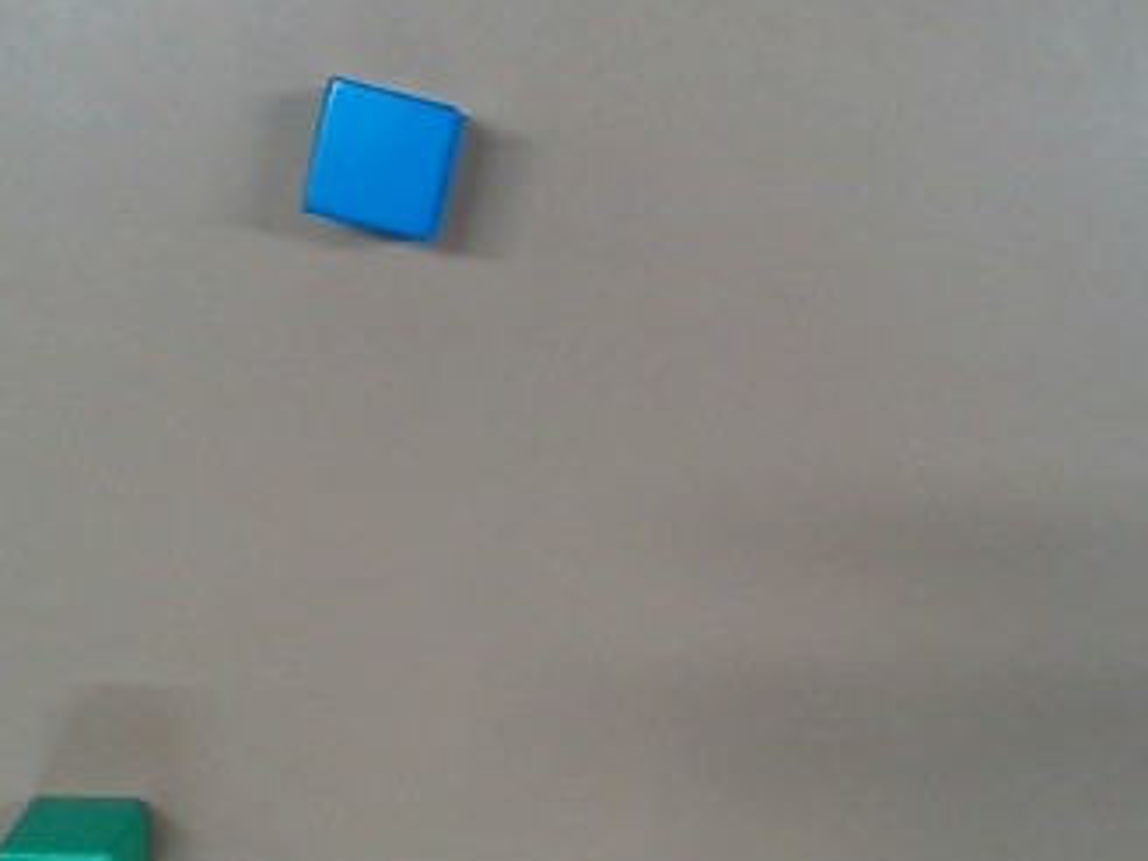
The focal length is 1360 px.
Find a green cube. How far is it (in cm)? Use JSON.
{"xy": [78, 855], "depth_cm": 54.9}
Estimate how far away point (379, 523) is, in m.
0.57
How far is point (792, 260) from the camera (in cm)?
55.5
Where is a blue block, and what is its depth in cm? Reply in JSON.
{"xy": [379, 159], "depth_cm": 49.4}
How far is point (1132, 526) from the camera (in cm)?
58.3
